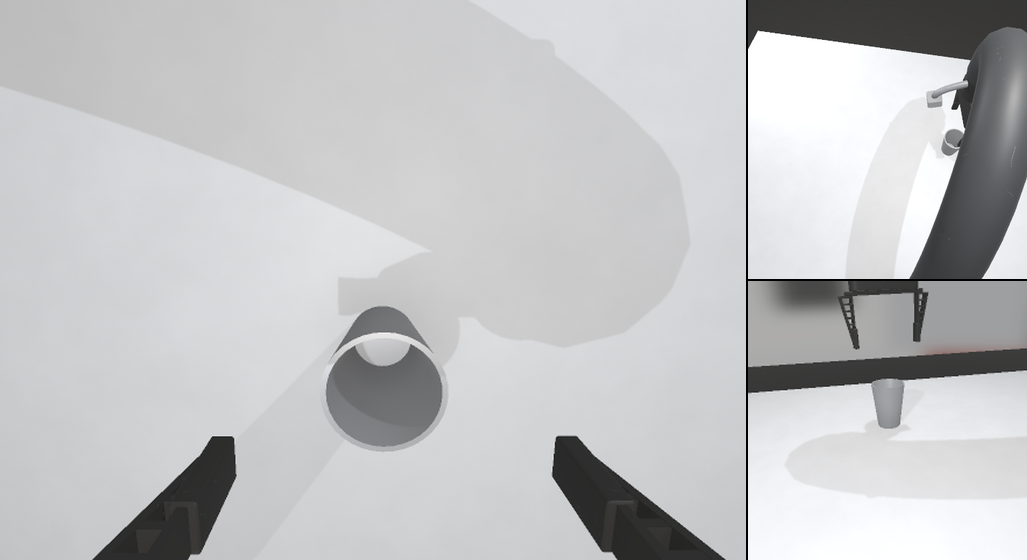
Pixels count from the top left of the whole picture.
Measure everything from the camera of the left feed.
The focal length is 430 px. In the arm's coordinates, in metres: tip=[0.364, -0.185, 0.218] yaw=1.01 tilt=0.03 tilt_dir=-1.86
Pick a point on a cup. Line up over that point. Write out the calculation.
Cup: at (383, 385)
Spot straight below the gripper: (386, 319)
Offset right in the image ≈ -0.002 m
Offset up in the image ≈ -0.037 m
Image right, in the arm's axes = (cos(yaw), sin(yaw)) = (cos(1.01), sin(1.01)) = (0.532, 0.847)
Image up, in the arm's axes = (-sin(yaw), cos(yaw)) = (-0.847, 0.532)
Move = offset right · image right + offset up · image up = -0.002 · (0.532, 0.847) + (-0.037) · (-0.847, 0.532) = (0.030, -0.021) m
New position = tip + move = (0.364, -0.185) + (0.030, -0.021) = (0.394, -0.206) m
Length of the move = √(0.030² + (-0.021)²) = 0.037 m
Lined up before moving (within 0.02 m)? 0.037 ≥ 0.02, so no
